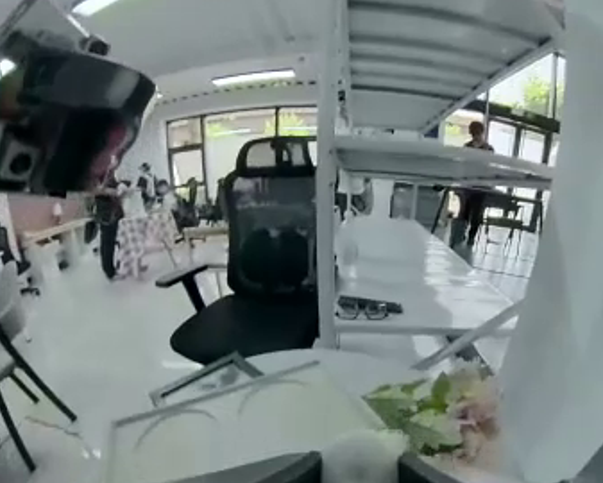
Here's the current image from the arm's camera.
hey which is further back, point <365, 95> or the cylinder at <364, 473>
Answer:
point <365, 95>
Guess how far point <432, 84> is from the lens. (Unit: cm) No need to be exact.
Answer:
116 centimetres
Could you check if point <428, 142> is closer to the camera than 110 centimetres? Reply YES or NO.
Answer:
YES
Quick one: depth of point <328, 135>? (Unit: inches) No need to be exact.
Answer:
20 inches
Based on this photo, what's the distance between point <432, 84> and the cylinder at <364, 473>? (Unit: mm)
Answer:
1482 millimetres
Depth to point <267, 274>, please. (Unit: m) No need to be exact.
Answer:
1.21 metres
